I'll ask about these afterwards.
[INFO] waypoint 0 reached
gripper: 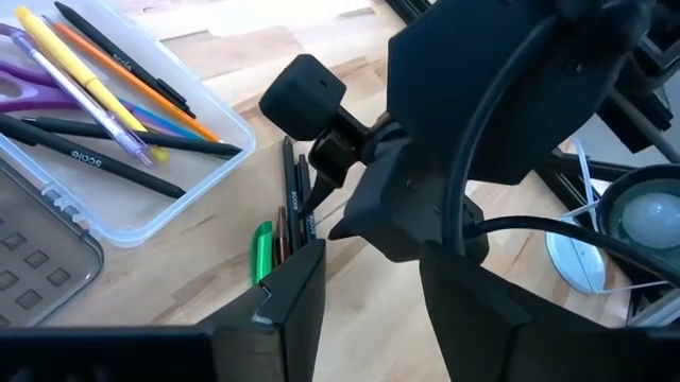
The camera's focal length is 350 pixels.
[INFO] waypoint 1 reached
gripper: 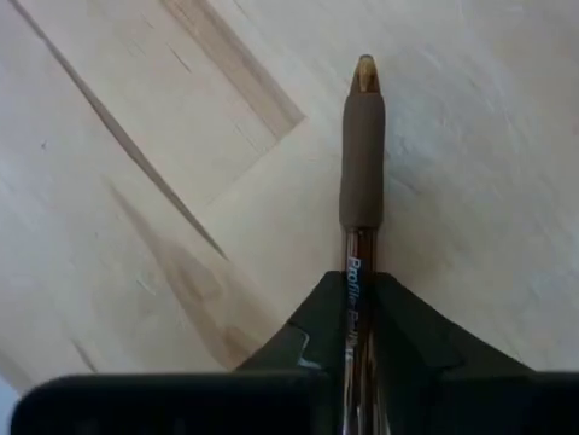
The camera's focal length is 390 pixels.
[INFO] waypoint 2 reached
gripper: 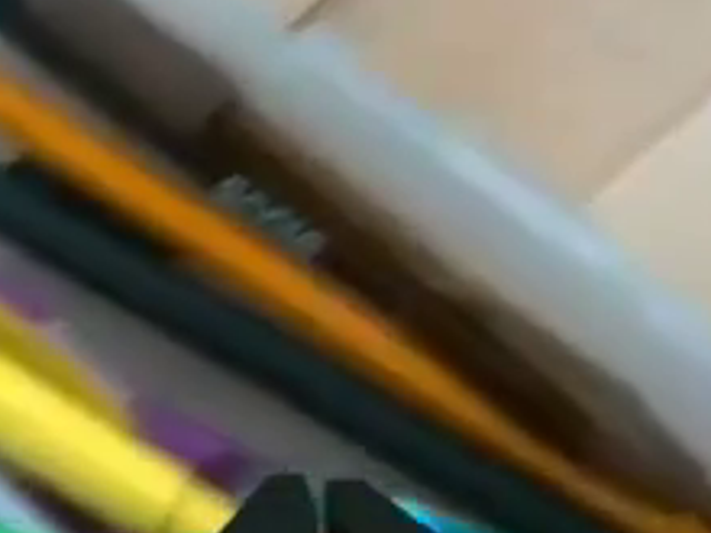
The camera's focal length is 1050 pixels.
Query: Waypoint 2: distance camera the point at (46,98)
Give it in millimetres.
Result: around 164 millimeters
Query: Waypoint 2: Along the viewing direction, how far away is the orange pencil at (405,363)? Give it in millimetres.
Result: around 158 millimeters
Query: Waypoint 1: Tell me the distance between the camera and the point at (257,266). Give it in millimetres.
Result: around 104 millimeters
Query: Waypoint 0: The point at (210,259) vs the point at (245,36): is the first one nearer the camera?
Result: yes
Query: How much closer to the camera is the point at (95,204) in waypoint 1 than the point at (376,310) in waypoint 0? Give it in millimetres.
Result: 191 millimeters
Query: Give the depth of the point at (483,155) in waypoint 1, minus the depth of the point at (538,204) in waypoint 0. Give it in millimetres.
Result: -408 millimeters
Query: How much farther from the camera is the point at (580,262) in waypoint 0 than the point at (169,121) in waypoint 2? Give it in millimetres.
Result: 298 millimeters
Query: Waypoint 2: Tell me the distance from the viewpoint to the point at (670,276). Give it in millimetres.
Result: around 179 millimeters
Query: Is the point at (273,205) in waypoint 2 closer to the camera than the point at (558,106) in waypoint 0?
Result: no
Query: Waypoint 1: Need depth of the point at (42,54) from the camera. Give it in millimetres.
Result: around 112 millimeters
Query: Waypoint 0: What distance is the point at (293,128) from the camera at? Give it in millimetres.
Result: around 205 millimeters
